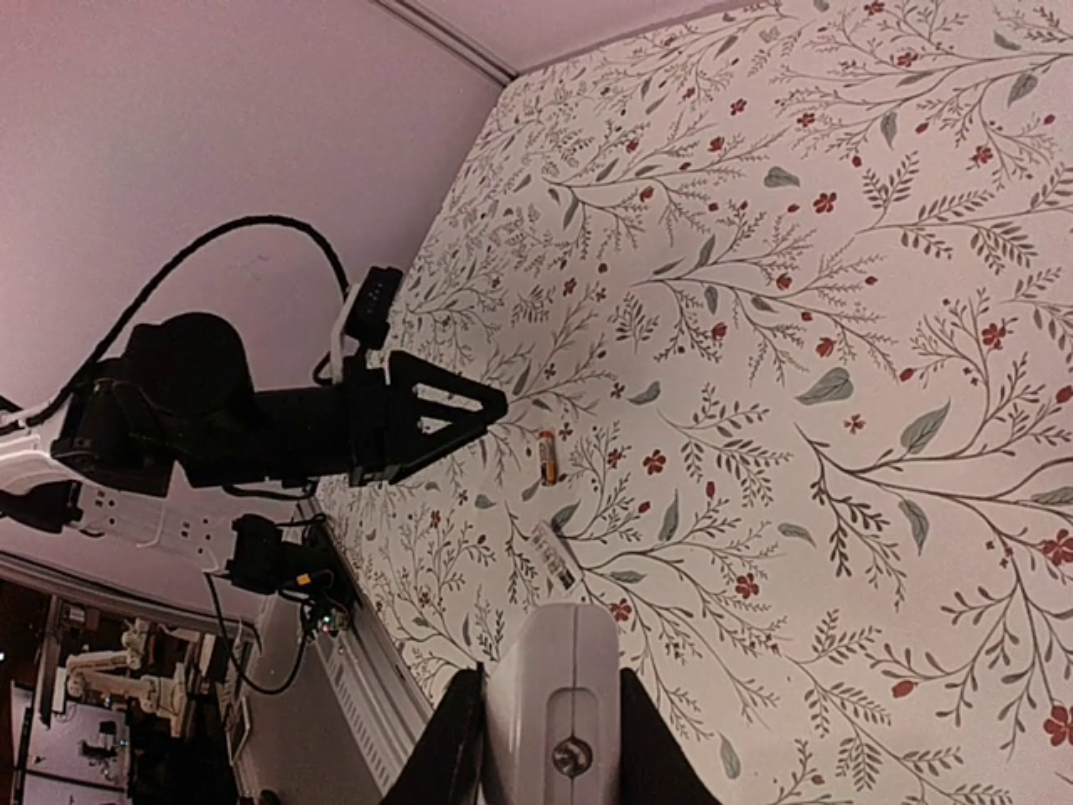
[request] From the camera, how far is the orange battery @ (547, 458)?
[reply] Depth: 438 mm.
